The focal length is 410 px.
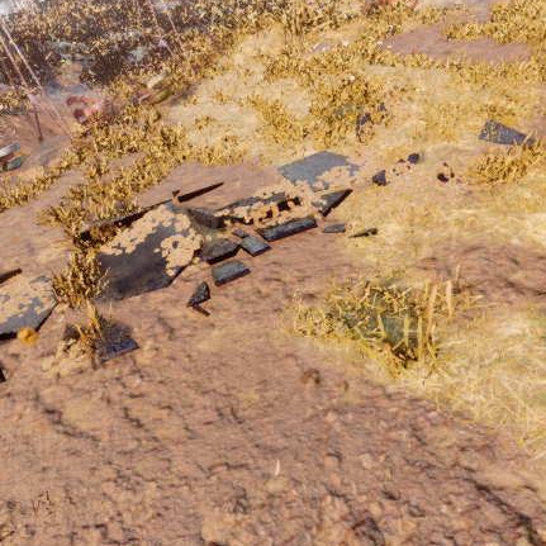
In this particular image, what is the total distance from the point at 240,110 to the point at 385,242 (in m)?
8.71

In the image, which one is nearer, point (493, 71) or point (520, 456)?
point (520, 456)

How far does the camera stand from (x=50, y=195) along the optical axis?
11.4 metres

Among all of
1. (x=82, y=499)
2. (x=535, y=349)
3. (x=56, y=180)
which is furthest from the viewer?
(x=56, y=180)

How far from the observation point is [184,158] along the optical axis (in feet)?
37.2

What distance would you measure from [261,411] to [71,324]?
3918 millimetres

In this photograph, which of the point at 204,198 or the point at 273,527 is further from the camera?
the point at 204,198

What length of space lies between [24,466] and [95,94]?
21167 millimetres

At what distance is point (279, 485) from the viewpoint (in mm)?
4182

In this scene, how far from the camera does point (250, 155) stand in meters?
10.8

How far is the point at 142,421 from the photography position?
524 centimetres

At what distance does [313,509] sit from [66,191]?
10.1 metres

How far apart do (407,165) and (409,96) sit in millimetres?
3251

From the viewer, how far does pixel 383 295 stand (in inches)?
244

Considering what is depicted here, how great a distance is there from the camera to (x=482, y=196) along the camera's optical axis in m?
7.28

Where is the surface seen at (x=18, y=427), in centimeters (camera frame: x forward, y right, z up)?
(563, -361, -219)

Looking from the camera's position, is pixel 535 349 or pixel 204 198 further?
pixel 204 198

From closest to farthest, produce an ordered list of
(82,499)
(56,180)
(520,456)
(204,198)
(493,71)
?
(520,456) < (82,499) < (204,198) < (493,71) < (56,180)

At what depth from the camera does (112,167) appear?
12.1 metres

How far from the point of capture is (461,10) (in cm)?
1635

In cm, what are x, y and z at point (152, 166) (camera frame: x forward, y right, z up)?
(1163, -348, 306)

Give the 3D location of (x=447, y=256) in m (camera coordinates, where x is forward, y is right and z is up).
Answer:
(6.50, 2.76, 0.26)

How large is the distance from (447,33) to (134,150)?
37.9ft
